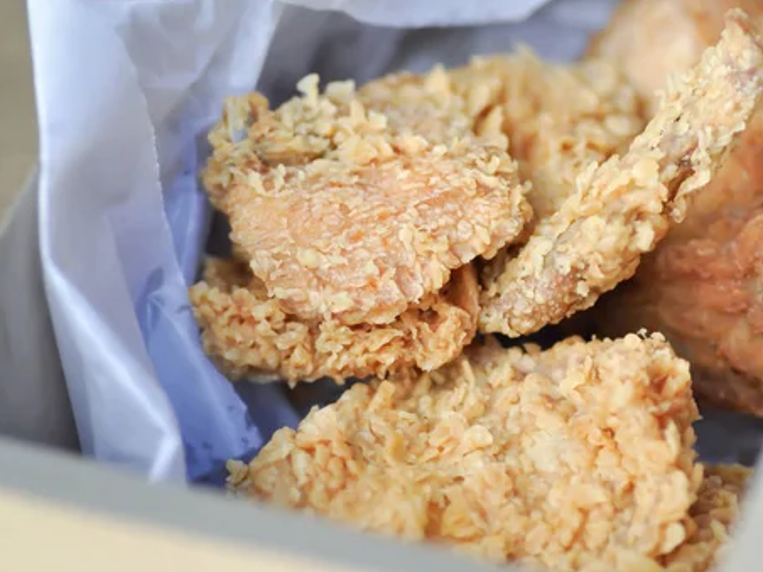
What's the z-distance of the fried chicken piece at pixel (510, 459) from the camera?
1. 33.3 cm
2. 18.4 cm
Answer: 1
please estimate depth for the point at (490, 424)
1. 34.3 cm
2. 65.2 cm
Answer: 1
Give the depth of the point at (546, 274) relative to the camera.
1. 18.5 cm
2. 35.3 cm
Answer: 2
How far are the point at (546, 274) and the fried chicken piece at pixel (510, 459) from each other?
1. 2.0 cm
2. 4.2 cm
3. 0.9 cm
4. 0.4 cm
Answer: 2
